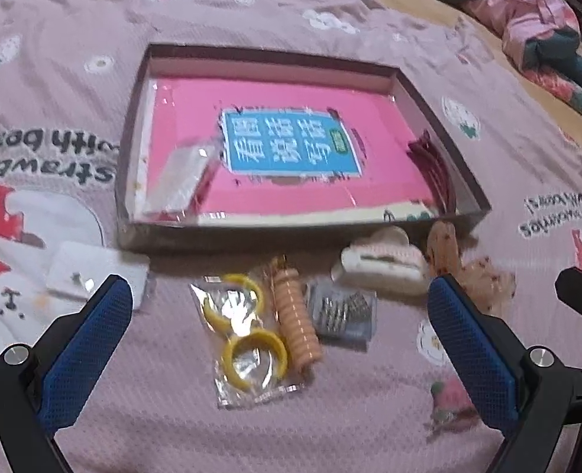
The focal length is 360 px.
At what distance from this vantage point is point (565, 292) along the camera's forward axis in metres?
0.139

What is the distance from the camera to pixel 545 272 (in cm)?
30.2

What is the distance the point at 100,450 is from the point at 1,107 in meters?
0.312

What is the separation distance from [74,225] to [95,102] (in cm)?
13.9

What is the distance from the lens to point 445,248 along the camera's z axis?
0.772 feet

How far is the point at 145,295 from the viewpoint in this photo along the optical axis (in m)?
0.213

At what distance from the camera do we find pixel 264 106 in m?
0.349

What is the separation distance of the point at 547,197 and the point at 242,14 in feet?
1.616

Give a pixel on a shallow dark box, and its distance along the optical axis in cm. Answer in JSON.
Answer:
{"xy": [183, 243], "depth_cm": 22.4}

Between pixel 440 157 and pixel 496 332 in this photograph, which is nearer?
pixel 496 332

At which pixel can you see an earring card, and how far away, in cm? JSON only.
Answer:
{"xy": [95, 270], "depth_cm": 20.5}

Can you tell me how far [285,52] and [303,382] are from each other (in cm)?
32.6

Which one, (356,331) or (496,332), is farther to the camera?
(356,331)

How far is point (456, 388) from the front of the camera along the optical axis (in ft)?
0.664

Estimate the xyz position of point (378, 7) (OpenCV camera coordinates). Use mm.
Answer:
(179, -441, 597)

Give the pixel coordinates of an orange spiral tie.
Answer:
(295, 321)

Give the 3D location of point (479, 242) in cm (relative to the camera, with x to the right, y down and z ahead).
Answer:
(17.8, 1.1, 31.3)

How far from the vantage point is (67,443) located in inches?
5.76

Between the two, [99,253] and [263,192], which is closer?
[99,253]

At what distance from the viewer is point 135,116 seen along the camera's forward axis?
27.2cm

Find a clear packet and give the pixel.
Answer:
(183, 175)
